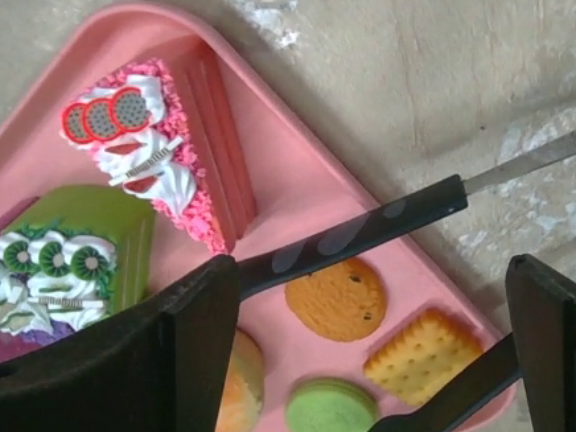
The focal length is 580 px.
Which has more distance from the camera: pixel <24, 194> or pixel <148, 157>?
pixel <24, 194>
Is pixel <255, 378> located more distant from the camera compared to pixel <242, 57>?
Yep.
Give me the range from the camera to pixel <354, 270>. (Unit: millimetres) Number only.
225
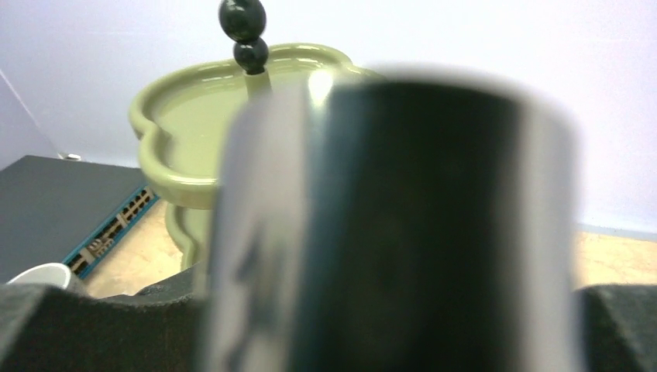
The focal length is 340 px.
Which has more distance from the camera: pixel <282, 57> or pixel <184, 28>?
pixel <184, 28>
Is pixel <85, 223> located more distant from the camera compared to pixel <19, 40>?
Nope.
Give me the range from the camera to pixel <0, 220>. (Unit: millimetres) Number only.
480
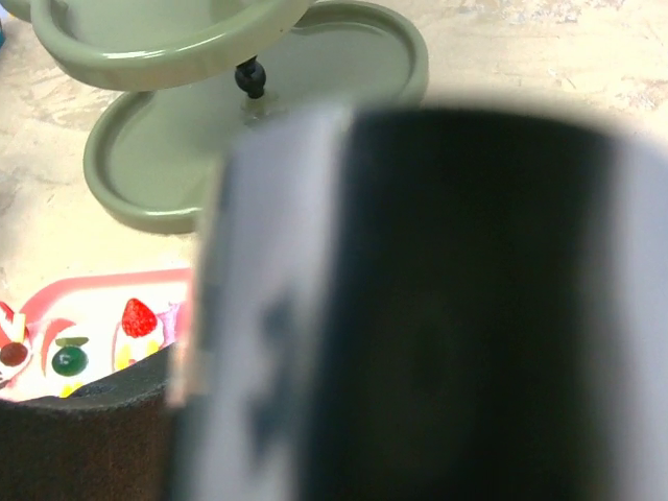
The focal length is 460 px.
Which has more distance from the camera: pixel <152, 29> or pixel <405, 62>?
pixel <405, 62>
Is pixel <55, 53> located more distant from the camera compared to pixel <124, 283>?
Nope.
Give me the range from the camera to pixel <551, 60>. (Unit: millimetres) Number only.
353
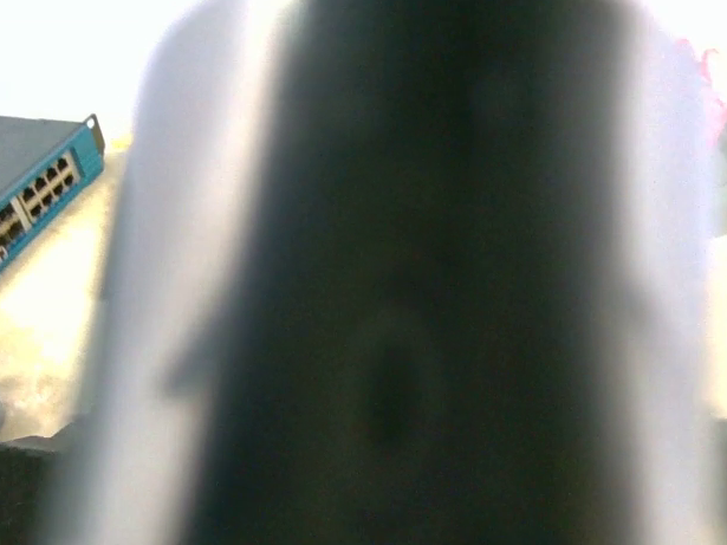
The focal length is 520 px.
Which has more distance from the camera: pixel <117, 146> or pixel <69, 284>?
pixel <117, 146>
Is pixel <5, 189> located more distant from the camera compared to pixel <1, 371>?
Yep.
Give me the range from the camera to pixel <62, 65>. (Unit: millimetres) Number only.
461
